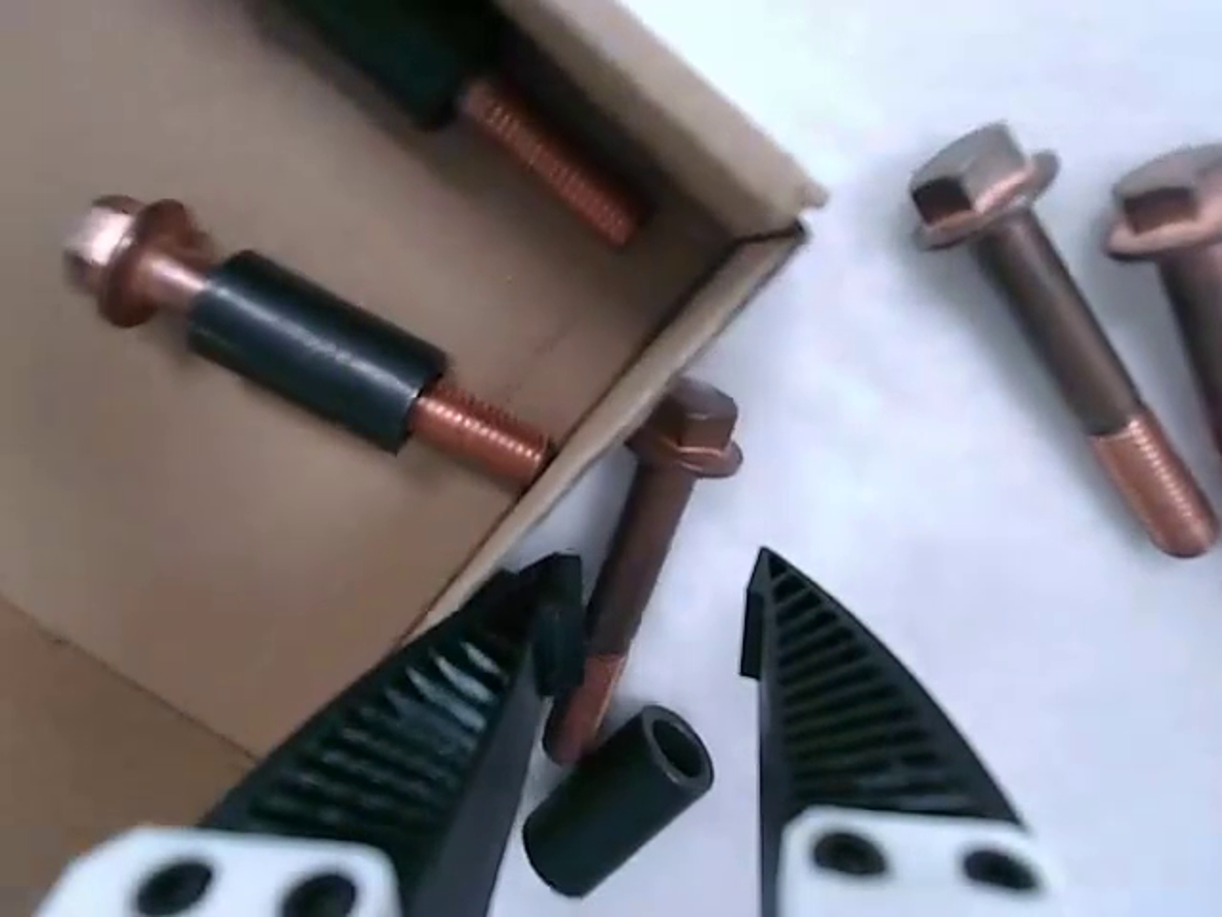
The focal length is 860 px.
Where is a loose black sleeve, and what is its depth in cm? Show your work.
Position in the image: (621, 801)
Edge pixels: (580, 762), (649, 841)
Size in pixels = √((649 - 580)² + (841 - 762)²) = 105 px
Physical size ≈ 1.9 cm
Depth = focal length · physical size / size in pixels = 860 · 1.9 / 105 = 15.6 cm
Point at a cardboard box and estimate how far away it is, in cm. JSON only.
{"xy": [193, 535], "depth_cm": 16.7}
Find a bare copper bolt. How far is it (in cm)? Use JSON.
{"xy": [640, 528], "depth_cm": 14.7}
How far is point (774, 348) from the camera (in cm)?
14.1
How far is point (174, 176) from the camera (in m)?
0.15
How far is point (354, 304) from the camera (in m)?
0.15
